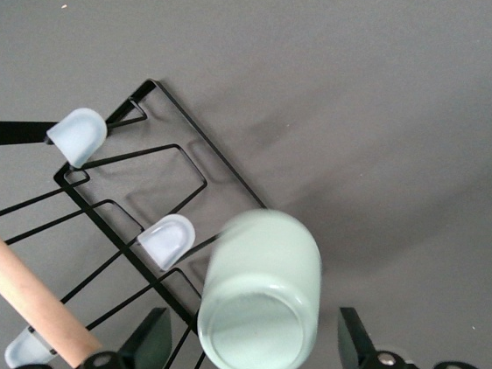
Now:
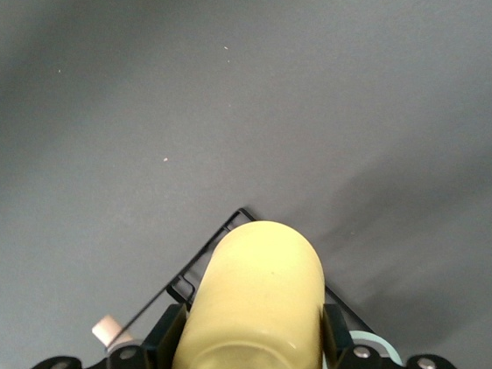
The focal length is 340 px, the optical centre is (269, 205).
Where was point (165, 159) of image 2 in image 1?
[64, 6]
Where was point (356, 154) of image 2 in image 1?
[302, 25]
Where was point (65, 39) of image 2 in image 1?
out of view
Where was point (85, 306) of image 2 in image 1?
out of view
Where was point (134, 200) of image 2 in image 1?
[21, 59]
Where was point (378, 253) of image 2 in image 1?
[316, 153]
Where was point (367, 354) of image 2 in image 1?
on the gripper
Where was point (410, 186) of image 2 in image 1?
[361, 73]
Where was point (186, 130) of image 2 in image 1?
out of view
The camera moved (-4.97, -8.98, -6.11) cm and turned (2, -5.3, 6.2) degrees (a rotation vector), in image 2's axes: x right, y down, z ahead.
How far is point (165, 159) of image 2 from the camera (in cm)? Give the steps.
Match in image 1: (64, 6)
Lens distortion: small
Corrected for the turn = (64, 6) rotated by (-2, 5.3, -6.2) degrees = (90, 51)
Parallax in y = 51 - 159 = -108 px
Pixels from centre = 51 - 205 = -154 px
Depth = (focal length × move down - pixels from centre × move ahead) / parallax = (340 × (-8.98) - (-154) × (-6.11)) / (-108) = (-3053.2 - 940.94) / (-108) = -3994.14 / (-108) = 37.0 cm
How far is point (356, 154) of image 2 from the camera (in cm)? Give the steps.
Match in image 1: (302, 25)
Lens distortion: small
Corrected for the turn = (302, 25) rotated by (-2, 5.3, -6.2) degrees = (314, 34)
Parallax in y = 34 - 154 = -120 px
Pixels from centre = 34 - 205 = -171 px
Depth = (focal length × move down - pixels from centre × move ahead) / parallax = (340 × (-8.98) - (-171) × (-6.11)) / (-120) = (-3053.2 - 1044.81) / (-120) = -4098.01 / (-120) = 34.2 cm
